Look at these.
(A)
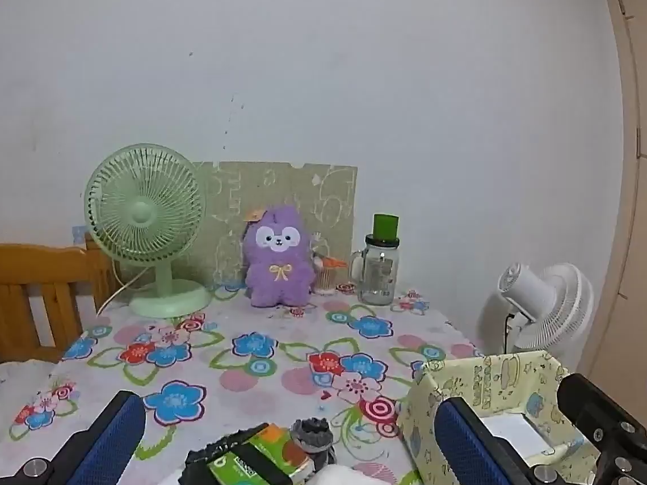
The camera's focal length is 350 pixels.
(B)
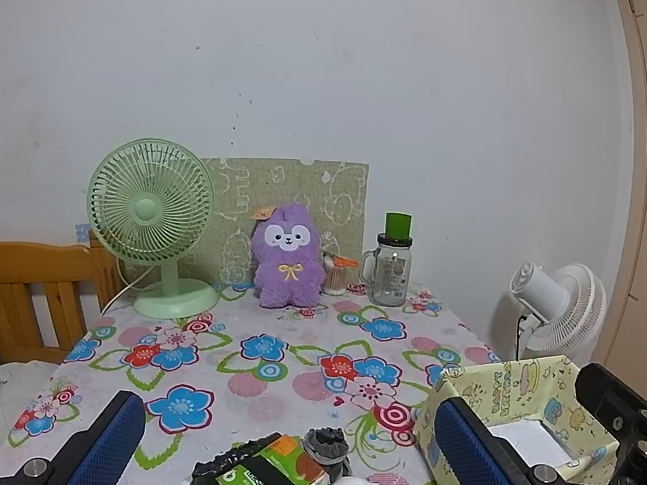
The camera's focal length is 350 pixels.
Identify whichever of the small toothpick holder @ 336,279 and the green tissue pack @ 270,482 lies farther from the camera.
small toothpick holder

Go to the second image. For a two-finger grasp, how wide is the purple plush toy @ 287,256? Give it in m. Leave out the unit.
0.135

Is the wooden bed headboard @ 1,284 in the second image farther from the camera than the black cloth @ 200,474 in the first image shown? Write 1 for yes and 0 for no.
1

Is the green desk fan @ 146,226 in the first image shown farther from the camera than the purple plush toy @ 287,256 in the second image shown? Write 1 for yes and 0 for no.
0

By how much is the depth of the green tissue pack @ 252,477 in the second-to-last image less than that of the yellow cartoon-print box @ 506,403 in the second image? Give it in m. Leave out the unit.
0.076

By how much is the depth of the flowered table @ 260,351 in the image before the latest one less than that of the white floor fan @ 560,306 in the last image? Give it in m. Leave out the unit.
0.144

